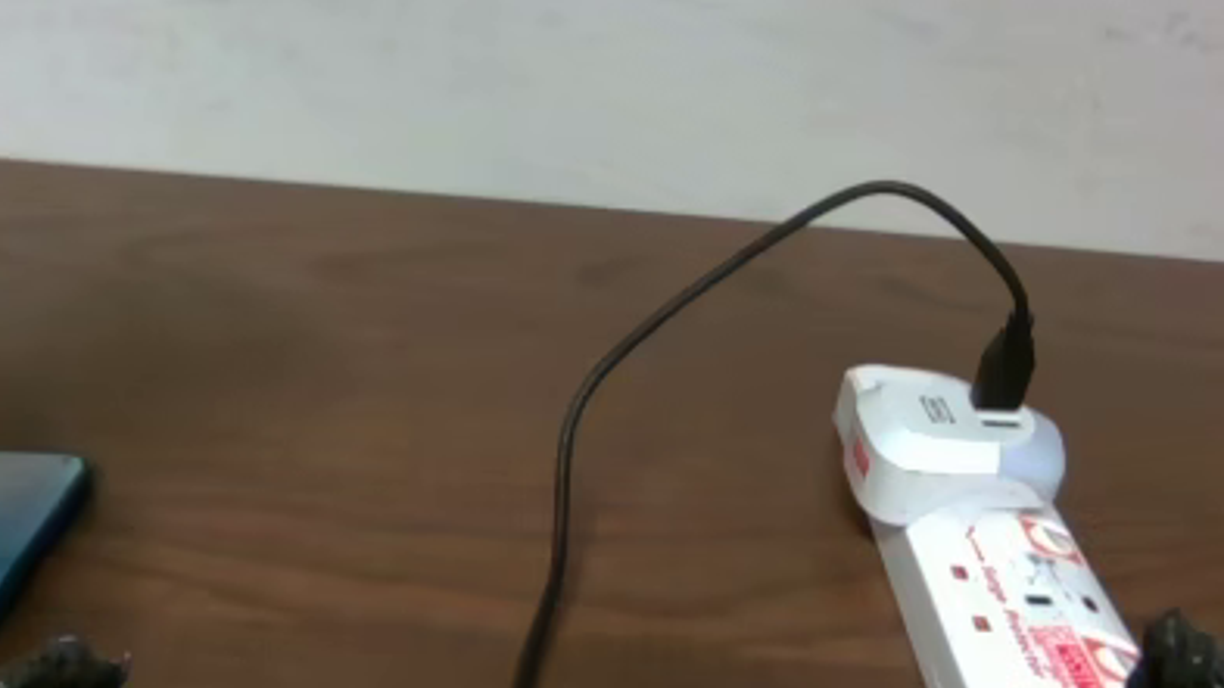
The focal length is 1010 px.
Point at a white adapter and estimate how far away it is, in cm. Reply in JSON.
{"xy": [1026, 649], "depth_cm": 29.5}
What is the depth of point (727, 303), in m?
0.52
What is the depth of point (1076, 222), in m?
0.60
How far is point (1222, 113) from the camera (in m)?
0.56
